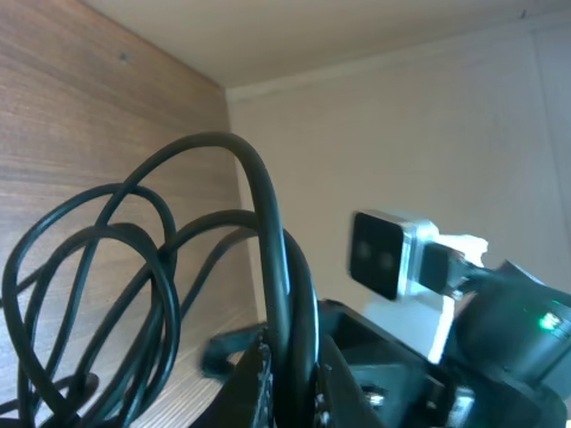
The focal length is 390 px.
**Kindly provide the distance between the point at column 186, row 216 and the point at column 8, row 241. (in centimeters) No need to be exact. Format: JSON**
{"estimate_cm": 31}

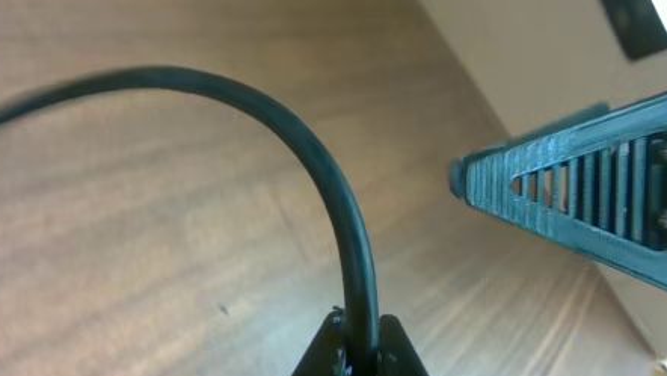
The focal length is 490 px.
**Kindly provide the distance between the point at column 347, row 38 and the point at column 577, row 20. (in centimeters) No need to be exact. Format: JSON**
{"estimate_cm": 33}

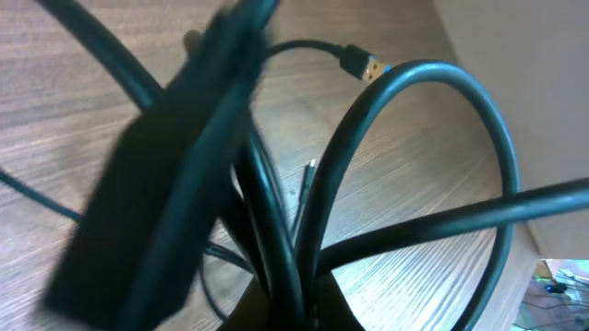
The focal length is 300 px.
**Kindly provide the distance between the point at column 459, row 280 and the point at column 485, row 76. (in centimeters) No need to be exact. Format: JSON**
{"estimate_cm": 45}

